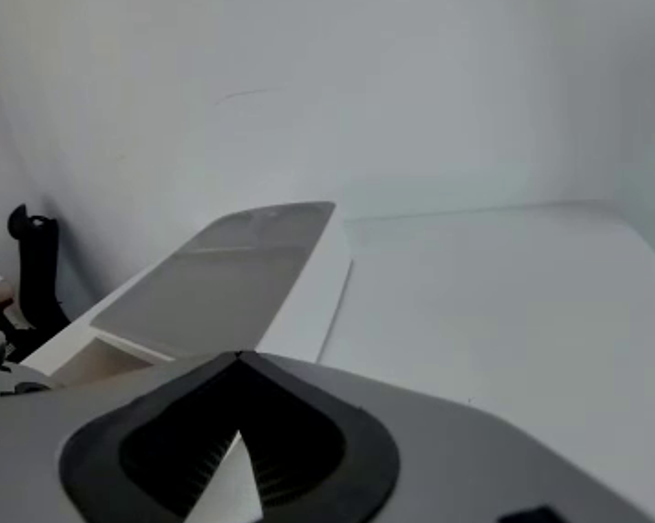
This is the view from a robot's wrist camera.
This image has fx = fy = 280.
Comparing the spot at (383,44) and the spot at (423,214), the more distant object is the spot at (423,214).
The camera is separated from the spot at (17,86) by 53.8cm.
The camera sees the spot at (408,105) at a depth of 35.1cm.
